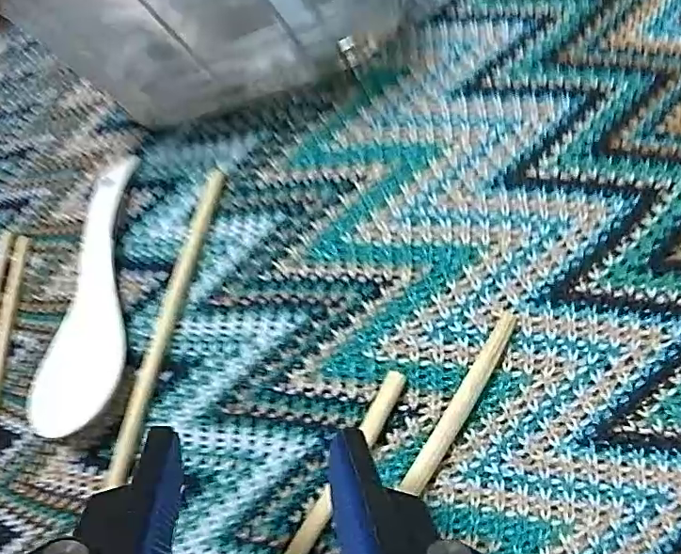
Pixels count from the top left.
**Is the point at (532, 309) further away from the camera than the point at (266, 150)? Yes or no?**
no

**What is the distance between the camera and the point at (190, 271)?**
approx. 8.3 inches

**The point at (243, 165): how much farther than the point at (510, 95)?**
approx. 1.2 inches

**What's the distance to the point at (108, 237) from the camera position?**
approx. 8.8 inches

**Give an estimate of the distance between the point at (108, 237) and the point at (190, 271).**
approx. 1.7 inches

**How far does the point at (419, 484) lie from the point of view of this shot?**
approx. 5.9 inches

